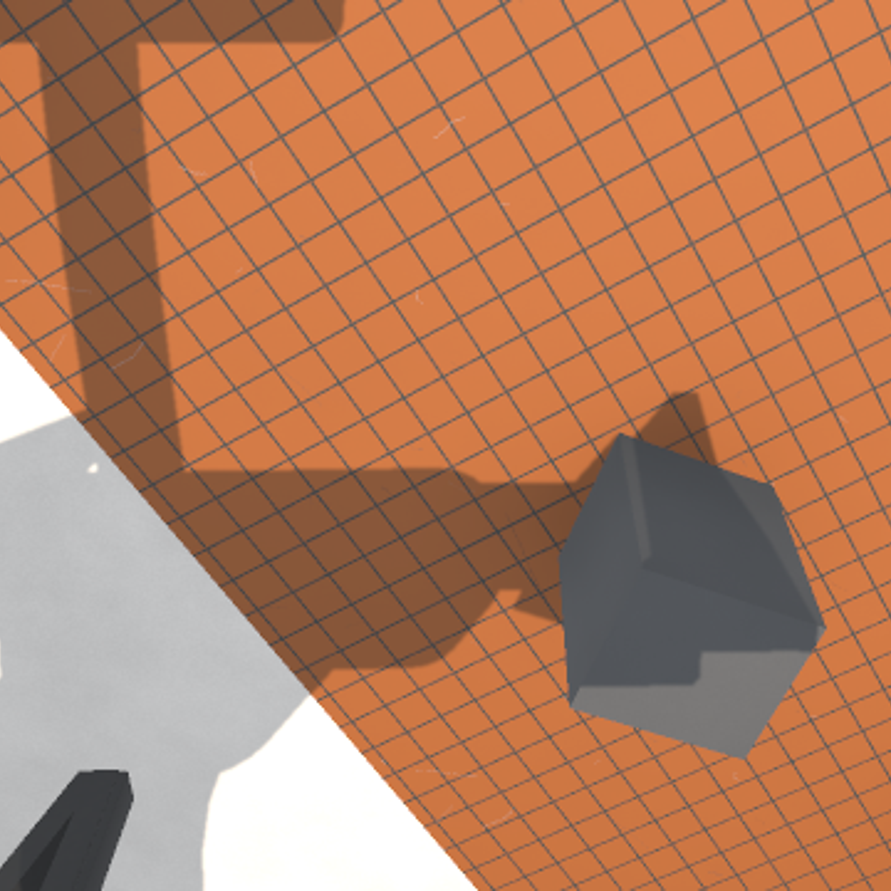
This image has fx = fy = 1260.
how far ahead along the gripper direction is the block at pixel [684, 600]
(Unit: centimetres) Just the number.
10.2
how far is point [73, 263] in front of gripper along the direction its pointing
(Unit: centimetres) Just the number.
15.8
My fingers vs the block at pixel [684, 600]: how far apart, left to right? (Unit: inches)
right 0.7
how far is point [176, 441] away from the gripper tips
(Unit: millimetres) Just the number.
190
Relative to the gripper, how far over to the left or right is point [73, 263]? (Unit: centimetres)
left 10.9
